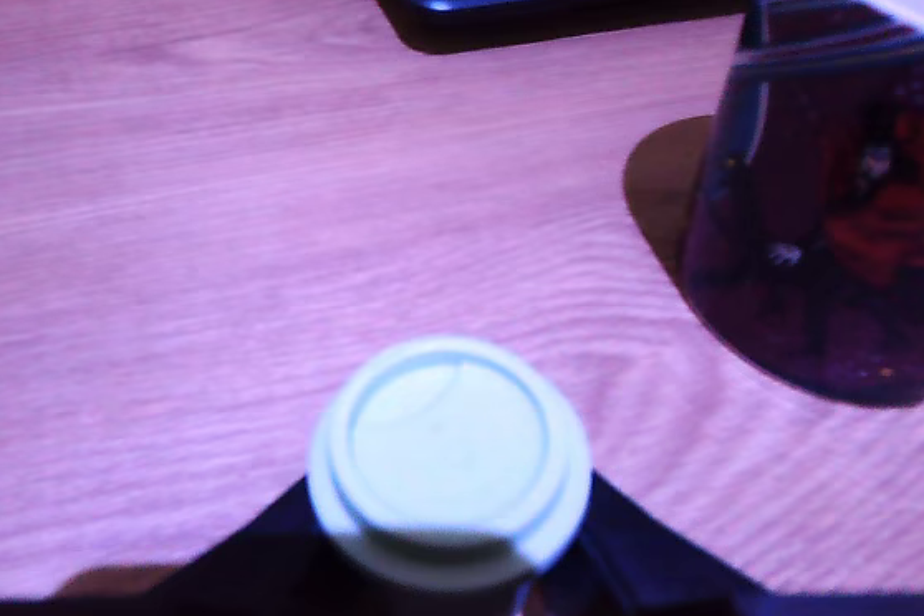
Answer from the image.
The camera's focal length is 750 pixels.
* **estimated width of the coffee capsule:** 3.3 centimetres
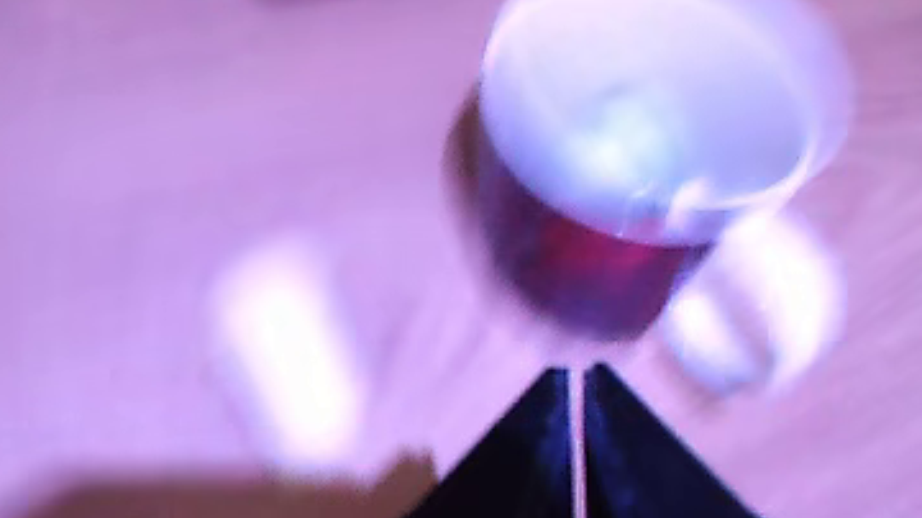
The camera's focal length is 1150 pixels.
* **estimated width of the capsule:** 3.0 centimetres
